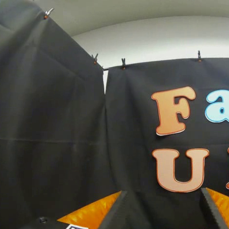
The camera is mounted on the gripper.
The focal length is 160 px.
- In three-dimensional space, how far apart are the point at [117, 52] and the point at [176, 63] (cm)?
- 120.9 cm
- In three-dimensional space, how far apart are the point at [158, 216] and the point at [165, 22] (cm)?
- 262.5 cm
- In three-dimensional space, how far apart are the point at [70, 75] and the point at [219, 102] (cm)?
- 89.6 cm
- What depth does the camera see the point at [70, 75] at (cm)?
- 77.2 cm
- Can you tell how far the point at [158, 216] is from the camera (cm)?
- 82.8 cm
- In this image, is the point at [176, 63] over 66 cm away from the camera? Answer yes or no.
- yes
